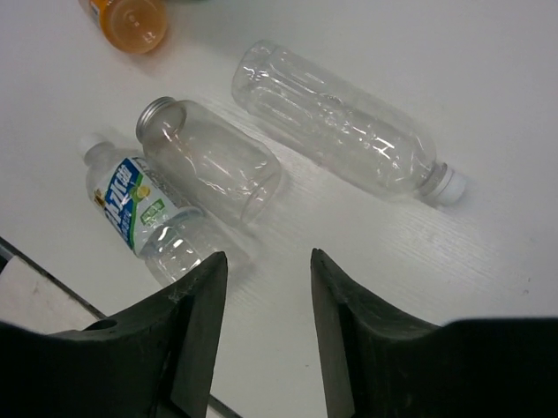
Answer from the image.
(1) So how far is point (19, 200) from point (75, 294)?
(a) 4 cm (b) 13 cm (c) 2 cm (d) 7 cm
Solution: (b)
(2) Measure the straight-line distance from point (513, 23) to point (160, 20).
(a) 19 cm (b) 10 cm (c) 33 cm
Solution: (c)
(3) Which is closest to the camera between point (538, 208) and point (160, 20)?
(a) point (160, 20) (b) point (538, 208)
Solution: (b)
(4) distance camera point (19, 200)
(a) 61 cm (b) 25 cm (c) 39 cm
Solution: (c)
